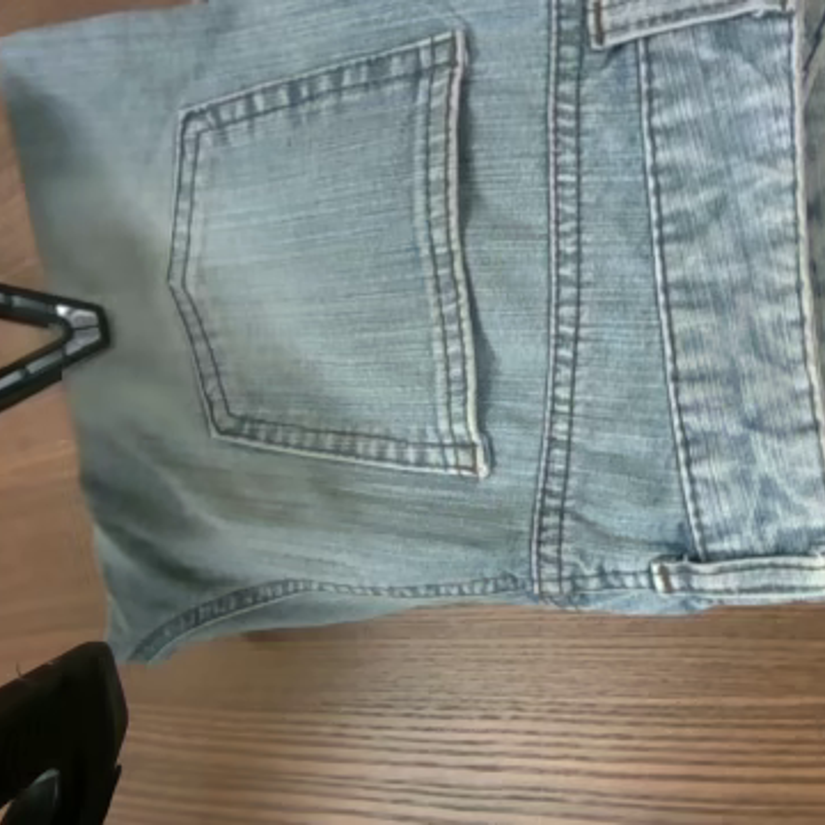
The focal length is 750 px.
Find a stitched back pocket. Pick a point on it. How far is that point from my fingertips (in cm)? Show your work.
Where the fingertips would meet: pixel (493, 683), depth ≈ 9.5 cm
Stitched back pocket: pixel (315, 248), depth ≈ 24.8 cm
Forward = object depth - fingertip depth = 24.8 - 9.5 = 15.3 cm
Right of the fingertips ≈ -6.0 cm
Down from the fingertips ≈ -8.9 cm
Total distance = sqrt(forward^2 + right^2 + down^2) = sqrt(15.3^2 + (-6.0)^2 + (-8.9)^2) = 18.7 cm
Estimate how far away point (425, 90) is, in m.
0.228
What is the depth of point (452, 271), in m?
0.229
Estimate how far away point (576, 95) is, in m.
0.211
